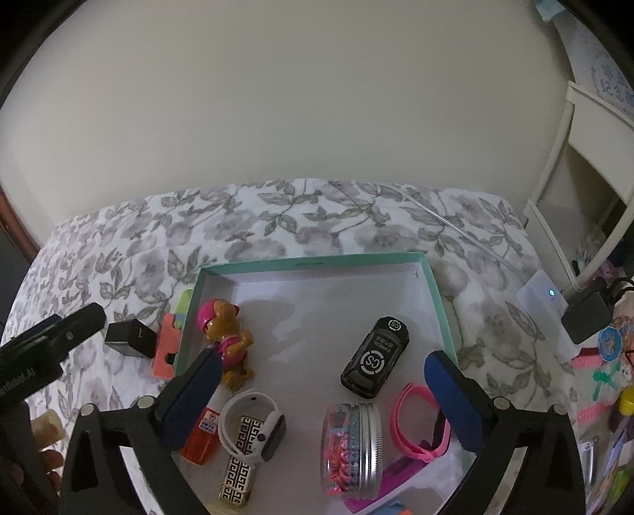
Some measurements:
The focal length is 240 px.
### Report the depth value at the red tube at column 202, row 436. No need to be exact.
The red tube at column 202, row 436 has a depth from the camera of 149 mm.

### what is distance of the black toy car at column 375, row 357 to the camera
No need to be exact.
The distance from the camera to the black toy car at column 375, row 357 is 175 mm.

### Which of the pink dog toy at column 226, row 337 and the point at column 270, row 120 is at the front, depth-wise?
Of the pink dog toy at column 226, row 337 and the point at column 270, row 120, the lower depth value goes to the pink dog toy at column 226, row 337.

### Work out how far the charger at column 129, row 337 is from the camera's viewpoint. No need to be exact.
Looking through the camera, the charger at column 129, row 337 is about 180 mm away.

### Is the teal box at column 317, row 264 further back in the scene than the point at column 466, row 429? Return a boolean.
true

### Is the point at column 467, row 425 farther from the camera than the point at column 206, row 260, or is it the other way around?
Of the point at column 467, row 425 and the point at column 206, row 260, the one sitting further away is the point at column 206, row 260.

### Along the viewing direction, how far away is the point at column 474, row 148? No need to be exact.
The camera sees the point at column 474, row 148 at a depth of 298 mm.

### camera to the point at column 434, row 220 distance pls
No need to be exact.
The point at column 434, row 220 lies at roughly 303 mm from the camera.

